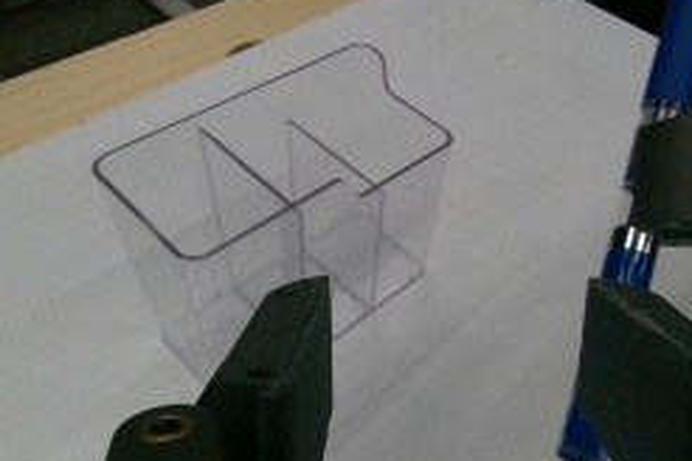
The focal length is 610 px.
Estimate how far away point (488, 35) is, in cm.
47.0
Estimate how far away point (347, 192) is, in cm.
21.9
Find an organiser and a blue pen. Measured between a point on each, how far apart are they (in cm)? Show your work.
Organiser: at (274, 192), depth ~ 21.3 cm
Blue pen: at (670, 94), depth ~ 14.0 cm
Gap in the image plane ~ 10.8 cm
Depth gap = 21.3 - 14.0 = 7.3 cm
Distance = sqrt(gap in the image plane**2 + depth gap**2) = sqrt(10.8**2 + 7.3**2) = 13.0 cm
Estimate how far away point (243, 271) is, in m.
0.20
